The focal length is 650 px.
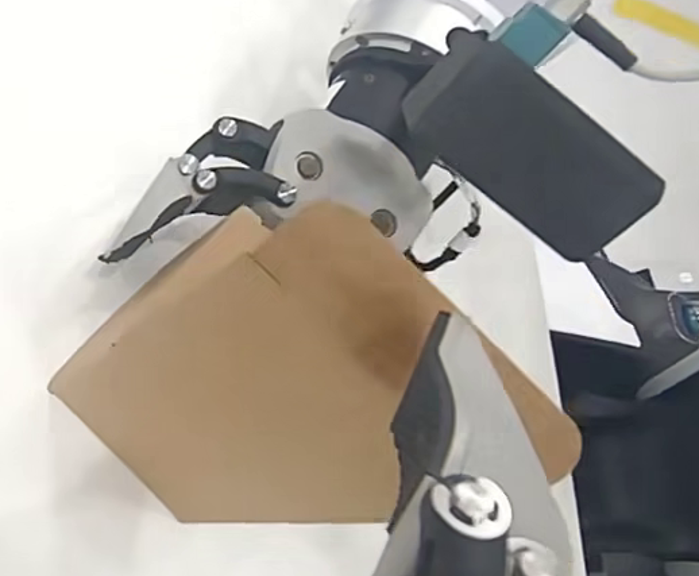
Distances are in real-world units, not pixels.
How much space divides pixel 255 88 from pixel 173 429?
222 mm

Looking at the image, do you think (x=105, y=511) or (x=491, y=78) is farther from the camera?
(x=105, y=511)

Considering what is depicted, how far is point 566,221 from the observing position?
0.21 meters

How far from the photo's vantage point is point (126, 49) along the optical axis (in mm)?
323

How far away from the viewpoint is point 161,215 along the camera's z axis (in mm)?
240

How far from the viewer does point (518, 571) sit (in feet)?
0.30

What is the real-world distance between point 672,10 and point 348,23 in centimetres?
218.4

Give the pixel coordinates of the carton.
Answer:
[282, 378]

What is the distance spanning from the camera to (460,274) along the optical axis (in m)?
0.42

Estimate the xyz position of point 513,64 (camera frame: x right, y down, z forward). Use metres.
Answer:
(0.041, -0.058, 0.189)

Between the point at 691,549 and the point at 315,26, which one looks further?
the point at 691,549

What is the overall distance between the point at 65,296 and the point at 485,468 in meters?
0.21

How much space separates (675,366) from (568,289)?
13.6cm

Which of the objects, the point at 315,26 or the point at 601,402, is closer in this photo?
the point at 315,26

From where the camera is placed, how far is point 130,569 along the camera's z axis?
246mm

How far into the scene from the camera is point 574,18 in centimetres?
19.5

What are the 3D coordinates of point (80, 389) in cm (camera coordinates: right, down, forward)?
(-9.9, 3.9, 23.0)

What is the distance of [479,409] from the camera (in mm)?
112
